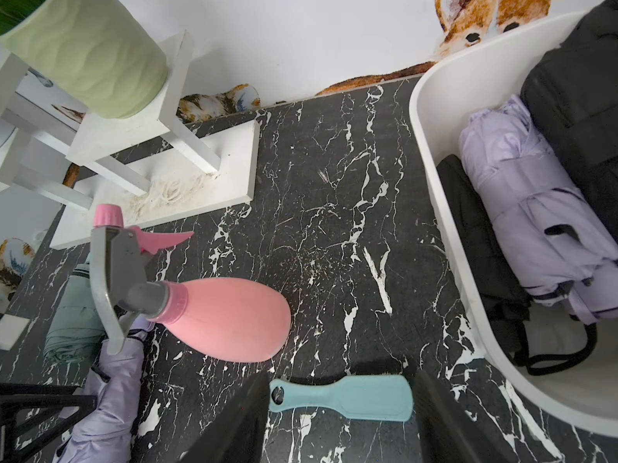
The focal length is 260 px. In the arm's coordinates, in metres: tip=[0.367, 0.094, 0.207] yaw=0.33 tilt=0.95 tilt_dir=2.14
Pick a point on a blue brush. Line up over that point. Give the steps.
Blue brush: pixel (344, 397)
Where the gripper would land: (400, 376)
Error right in the picture ≈ -0.058 m
Error up in the picture ≈ -0.018 m
Picture right, in the arm's axes = (cos(yaw), sin(yaw)) = (cos(0.33), sin(0.33)) = (0.946, 0.324)
Picture up, in the arm's axes = (-sin(yaw), cos(yaw)) = (-0.324, 0.946)
Move = error right × picture right + error up × picture up = -0.058 × (0.946, 0.324) + (-0.018) × (-0.324, 0.946) = (-0.049, -0.036) m
Goal = tip + move = (0.367, 0.094) + (-0.049, -0.036) = (0.318, 0.058) m
Length of the move = √((-0.049)² + (-0.036)²) = 0.061 m
Already lined up (within 0.02 m)? 0.061 ≥ 0.02, so no
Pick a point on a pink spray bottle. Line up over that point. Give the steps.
Pink spray bottle: pixel (222, 319)
Where the gripper would land: (400, 376)
Error right in the picture ≈ -0.146 m
Error up in the picture ≈ 0.042 m
Picture right, in the arm's axes = (cos(yaw), sin(yaw)) = (cos(0.33), sin(0.33)) = (0.946, 0.324)
Picture up, in the arm's axes = (-sin(yaw), cos(yaw)) = (-0.324, 0.946)
Move = error right × picture right + error up × picture up = -0.146 × (0.946, 0.324) + 0.042 × (-0.324, 0.946) = (-0.152, -0.008) m
Goal = tip + move = (0.367, 0.094) + (-0.152, -0.008) = (0.215, 0.086) m
Length of the move = √((-0.152)² + (-0.008)²) = 0.152 m
Already lined up (within 0.02 m)? 0.152 ≥ 0.02, so no
